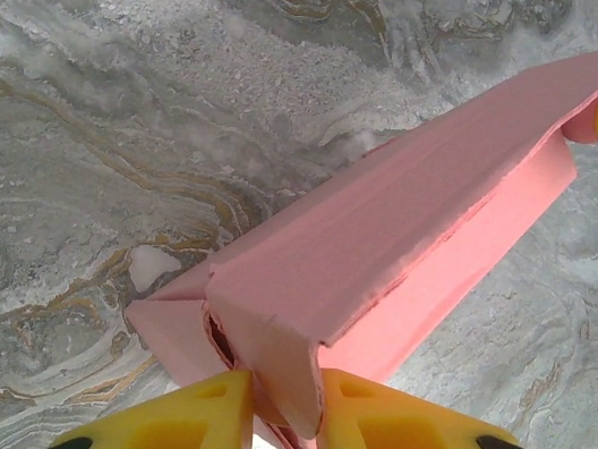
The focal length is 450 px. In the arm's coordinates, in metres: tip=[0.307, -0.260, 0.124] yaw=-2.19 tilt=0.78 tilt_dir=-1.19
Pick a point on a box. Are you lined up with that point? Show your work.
Box: pixel (384, 244)
Going straight down, the gripper lands at: (282, 394)
Error right in the picture: about 0.011 m
Error up in the picture: about 0.030 m
Picture right, in the arm's axes = (cos(yaw), sin(yaw)) = (cos(-2.19), sin(-2.19)) = (-0.580, -0.814)
Picture up, in the arm's axes = (-sin(yaw), cos(yaw)) = (0.814, -0.580)
Move = error right * picture right + error up * picture up = 0.011 * (-0.580, -0.814) + 0.030 * (0.814, -0.580) = (0.018, -0.026) m
Goal = tip + move = (0.307, -0.260) + (0.018, -0.026) = (0.325, -0.286) m
Length of the move = sqrt(0.018^2 + (-0.026)^2) = 0.032 m
Lined up (within 0.02 m)? 0.032 >= 0.02, so no
